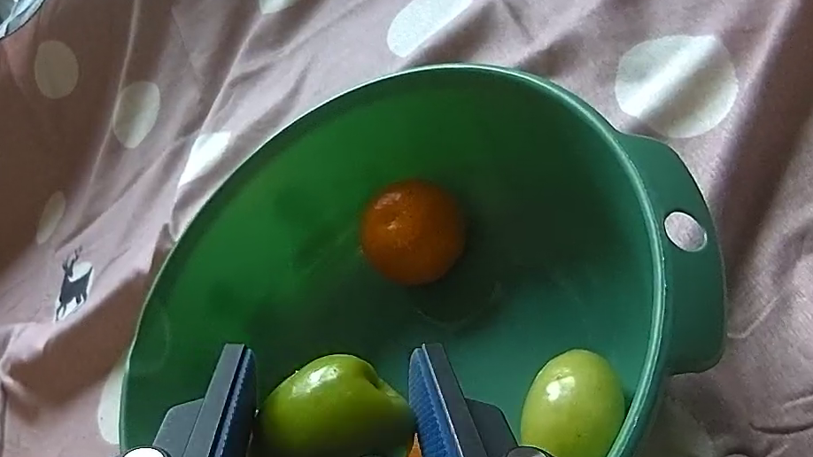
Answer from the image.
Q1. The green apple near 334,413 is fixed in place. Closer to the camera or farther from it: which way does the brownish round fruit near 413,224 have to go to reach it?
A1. closer

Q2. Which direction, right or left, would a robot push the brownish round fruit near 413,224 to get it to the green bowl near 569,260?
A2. right

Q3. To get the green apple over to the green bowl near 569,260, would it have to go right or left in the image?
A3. right

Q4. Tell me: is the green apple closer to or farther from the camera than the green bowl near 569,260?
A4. closer

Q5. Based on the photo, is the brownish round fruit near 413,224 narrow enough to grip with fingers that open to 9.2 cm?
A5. yes

